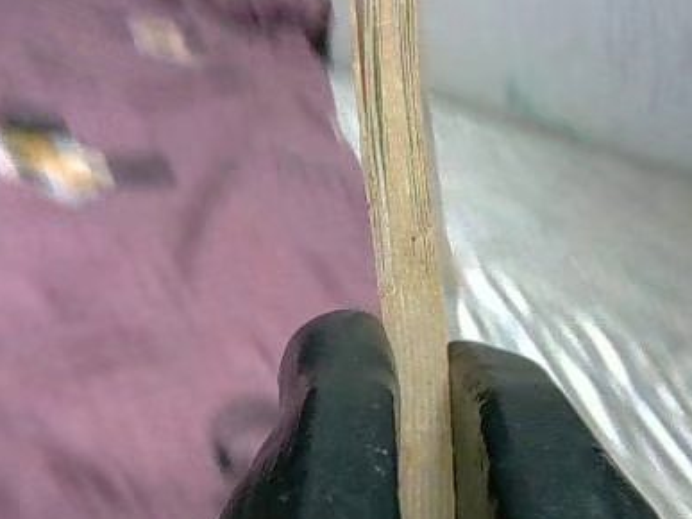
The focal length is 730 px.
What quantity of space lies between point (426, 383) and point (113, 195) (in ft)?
1.60

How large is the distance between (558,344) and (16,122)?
0.49 metres

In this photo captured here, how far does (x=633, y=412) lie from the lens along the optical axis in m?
0.49

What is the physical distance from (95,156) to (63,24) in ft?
1.71

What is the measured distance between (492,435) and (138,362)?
11.73 inches

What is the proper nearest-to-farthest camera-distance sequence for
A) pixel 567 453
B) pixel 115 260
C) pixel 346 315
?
1. pixel 567 453
2. pixel 346 315
3. pixel 115 260

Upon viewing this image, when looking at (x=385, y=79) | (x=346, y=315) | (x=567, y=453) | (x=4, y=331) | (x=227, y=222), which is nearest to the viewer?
(x=567, y=453)

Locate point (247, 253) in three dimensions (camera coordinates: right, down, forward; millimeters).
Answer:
(-66, -4, 494)

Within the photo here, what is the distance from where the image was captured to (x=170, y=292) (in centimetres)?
41.3

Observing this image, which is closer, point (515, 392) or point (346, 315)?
point (515, 392)

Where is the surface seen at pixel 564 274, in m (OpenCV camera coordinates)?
(0.216, 0.015, 0.709)

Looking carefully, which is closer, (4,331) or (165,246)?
(4,331)

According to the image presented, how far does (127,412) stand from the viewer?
0.31 meters

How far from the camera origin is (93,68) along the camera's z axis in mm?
855

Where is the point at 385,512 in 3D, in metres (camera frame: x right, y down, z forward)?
(0.003, 0.021, 0.059)

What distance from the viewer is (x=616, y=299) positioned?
26.84 inches

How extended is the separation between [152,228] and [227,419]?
0.22 m

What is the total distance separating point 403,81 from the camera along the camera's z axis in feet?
0.40

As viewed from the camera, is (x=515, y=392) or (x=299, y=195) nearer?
(x=515, y=392)

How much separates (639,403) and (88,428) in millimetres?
384

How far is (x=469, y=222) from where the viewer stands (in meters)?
0.79

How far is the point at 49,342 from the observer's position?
347mm

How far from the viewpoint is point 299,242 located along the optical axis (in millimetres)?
536
